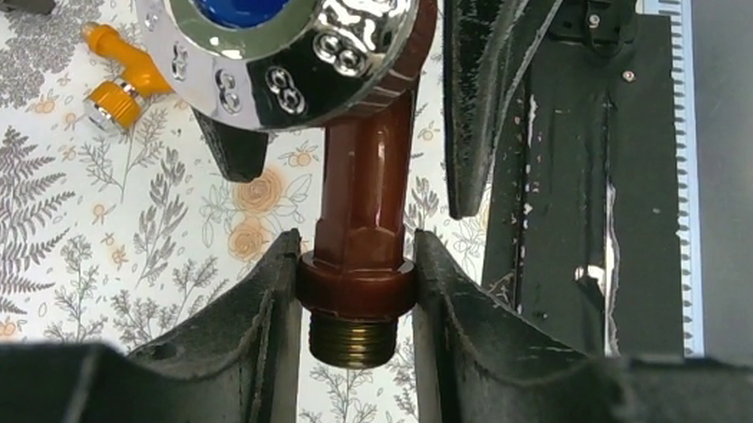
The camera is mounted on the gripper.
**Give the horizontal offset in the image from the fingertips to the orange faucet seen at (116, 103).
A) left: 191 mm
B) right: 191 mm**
A

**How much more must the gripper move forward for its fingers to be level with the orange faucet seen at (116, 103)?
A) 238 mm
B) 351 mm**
A

